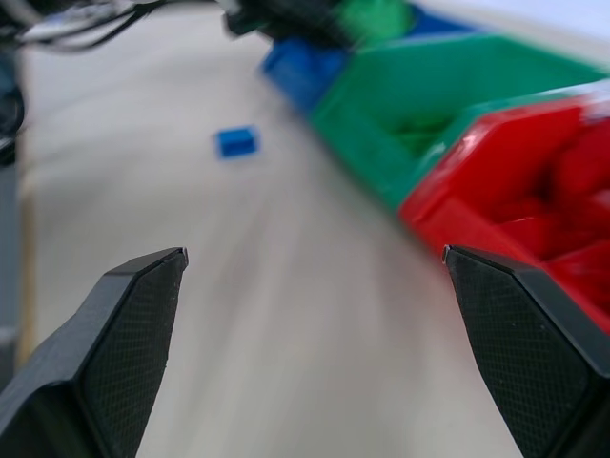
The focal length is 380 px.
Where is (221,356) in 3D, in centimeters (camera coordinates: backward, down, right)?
(-17.1, 5.9, -3.5)

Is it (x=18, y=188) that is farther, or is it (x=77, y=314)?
(x=18, y=188)

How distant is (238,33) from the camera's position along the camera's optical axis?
23.8 centimetres

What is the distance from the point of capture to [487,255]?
0.088 m

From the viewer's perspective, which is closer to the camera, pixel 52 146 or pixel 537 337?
pixel 537 337

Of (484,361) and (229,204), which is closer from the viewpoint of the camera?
(484,361)

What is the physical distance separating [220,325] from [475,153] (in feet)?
0.500

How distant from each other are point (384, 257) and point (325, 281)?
0.128ft

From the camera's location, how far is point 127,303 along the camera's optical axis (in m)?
0.067

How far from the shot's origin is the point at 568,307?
0.214ft

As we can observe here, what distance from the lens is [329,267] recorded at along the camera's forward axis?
213mm

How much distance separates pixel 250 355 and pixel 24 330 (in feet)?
0.357

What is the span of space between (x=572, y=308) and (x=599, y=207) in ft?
0.536

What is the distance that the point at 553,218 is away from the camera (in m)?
0.205

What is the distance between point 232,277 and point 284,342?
0.050 m

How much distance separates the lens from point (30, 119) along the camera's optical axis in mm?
350

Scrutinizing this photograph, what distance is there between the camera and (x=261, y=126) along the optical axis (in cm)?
34.4

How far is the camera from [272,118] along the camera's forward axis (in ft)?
1.166

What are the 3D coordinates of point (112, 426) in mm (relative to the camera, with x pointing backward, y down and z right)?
(-61, 33, -30)

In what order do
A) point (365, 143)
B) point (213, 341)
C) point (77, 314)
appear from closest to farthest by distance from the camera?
point (77, 314) < point (213, 341) < point (365, 143)

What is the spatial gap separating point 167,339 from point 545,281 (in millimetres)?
80

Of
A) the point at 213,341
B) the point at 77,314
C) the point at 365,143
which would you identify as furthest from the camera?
the point at 365,143

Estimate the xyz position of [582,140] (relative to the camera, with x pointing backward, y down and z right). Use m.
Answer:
(-0.211, -0.049, 0.160)
